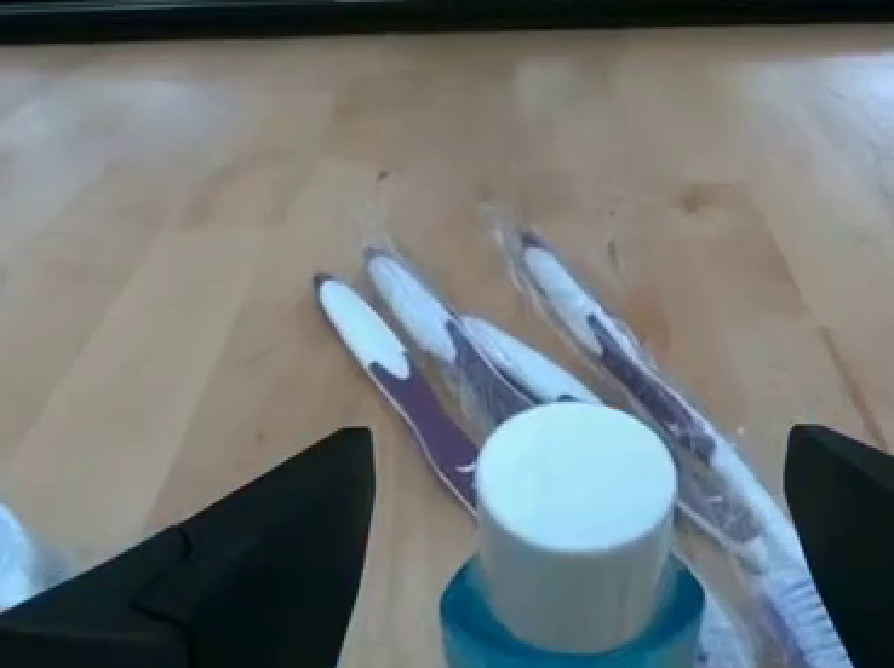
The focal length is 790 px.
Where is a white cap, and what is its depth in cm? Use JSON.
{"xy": [570, 562], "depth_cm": 8.2}
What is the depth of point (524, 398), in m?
0.216
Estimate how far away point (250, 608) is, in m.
0.068
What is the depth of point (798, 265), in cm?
27.6
